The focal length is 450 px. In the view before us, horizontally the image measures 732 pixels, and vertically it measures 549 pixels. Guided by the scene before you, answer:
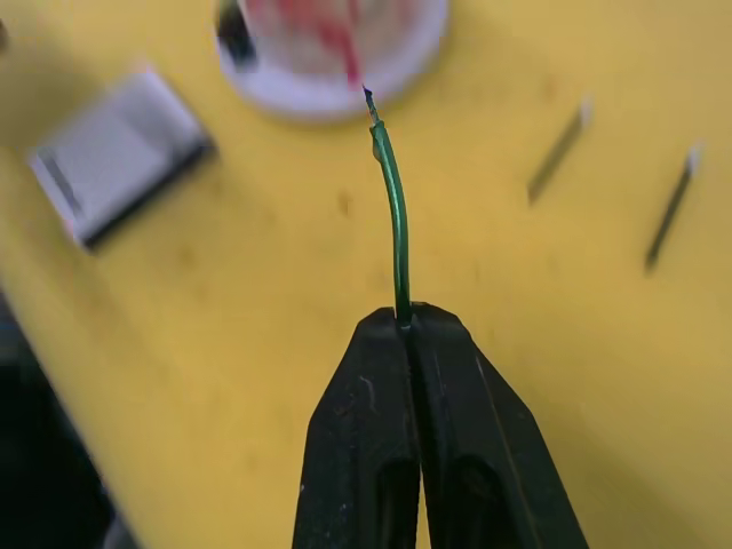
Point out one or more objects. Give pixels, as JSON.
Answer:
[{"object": "green candle", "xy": [398, 208]}]

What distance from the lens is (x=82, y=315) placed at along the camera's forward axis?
21.5cm

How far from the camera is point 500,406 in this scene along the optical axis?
66 millimetres

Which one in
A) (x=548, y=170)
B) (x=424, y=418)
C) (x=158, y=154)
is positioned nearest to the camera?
(x=424, y=418)

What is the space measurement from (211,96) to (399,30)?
4.13 inches

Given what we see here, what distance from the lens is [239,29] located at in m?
0.22

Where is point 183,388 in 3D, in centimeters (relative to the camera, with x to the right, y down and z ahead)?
(-8.1, 5.1, 19.7)

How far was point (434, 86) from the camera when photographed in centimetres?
21.6

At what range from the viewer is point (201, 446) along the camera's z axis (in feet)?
0.62

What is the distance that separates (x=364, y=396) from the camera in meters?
0.07

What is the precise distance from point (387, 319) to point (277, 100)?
0.17m

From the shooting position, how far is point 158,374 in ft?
0.66

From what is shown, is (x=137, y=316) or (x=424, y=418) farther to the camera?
(x=137, y=316)

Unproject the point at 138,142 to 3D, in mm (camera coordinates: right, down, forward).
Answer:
(-117, -67, 228)

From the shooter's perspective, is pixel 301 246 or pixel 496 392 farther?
pixel 301 246

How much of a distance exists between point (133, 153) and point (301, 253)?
10.7 cm

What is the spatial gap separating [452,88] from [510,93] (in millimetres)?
27

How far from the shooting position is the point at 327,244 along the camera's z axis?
20.2 centimetres
